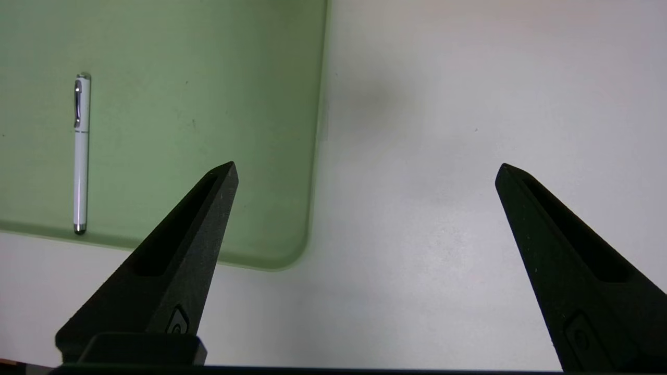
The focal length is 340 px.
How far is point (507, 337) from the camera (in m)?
0.28
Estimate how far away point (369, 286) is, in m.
0.28
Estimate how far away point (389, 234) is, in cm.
27.9
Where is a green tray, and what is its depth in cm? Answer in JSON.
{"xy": [208, 78], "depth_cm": 28.0}
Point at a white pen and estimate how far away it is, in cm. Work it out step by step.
Location: (81, 155)
Opposite edges: (78, 234), (82, 73)
Size in pixels = √((82 − 78)² + (234 − 73)²) = 161 px
True size ≈ 13.9 cm
Distance = focal length × true size ÷ size in pixels = 340 × 13.9 ÷ 161 = 29.4 cm
